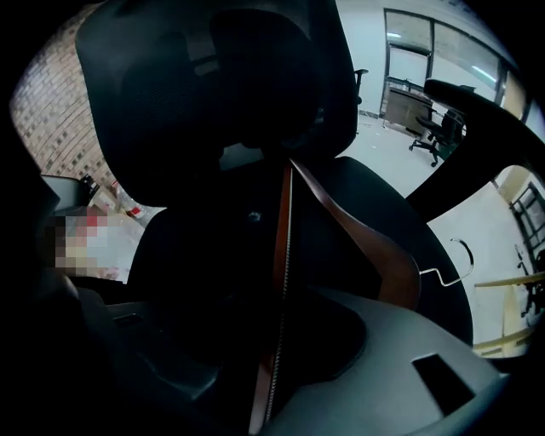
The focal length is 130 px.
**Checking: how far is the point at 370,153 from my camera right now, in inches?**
That's 53.9 in.

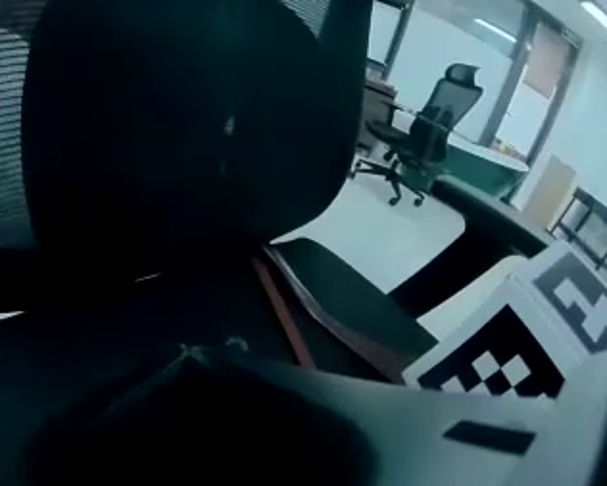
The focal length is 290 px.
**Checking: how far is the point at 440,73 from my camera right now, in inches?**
That's 178.4 in.

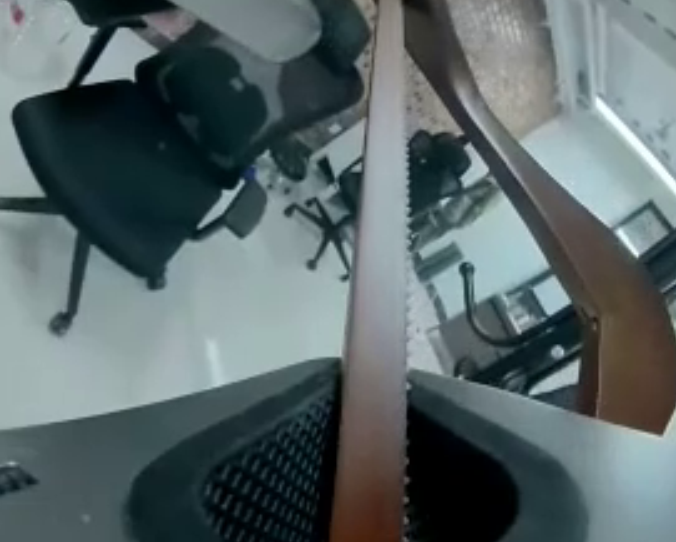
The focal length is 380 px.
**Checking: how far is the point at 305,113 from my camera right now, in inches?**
That's 51.0 in.

